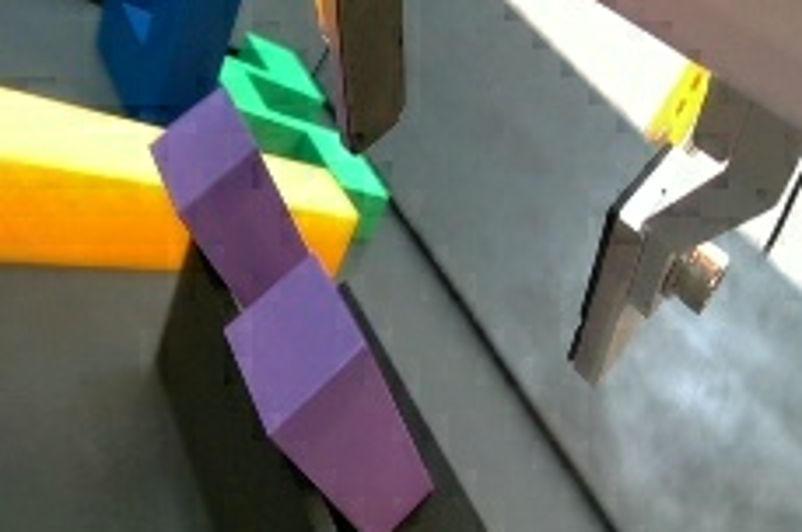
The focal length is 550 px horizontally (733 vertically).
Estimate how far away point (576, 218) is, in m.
0.43
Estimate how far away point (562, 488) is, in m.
0.35
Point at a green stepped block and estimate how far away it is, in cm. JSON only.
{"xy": [278, 96], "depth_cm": 41.1}
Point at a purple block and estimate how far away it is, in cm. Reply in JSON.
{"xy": [316, 386], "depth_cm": 13.9}
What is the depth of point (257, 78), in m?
0.39
